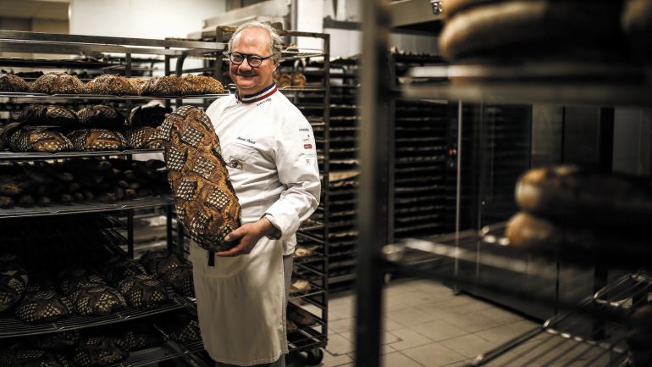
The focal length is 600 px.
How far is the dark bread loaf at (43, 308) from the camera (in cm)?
258.4
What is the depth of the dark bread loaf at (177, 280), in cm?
299.0
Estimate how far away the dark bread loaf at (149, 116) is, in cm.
294.1
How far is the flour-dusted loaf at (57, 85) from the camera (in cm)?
258.8
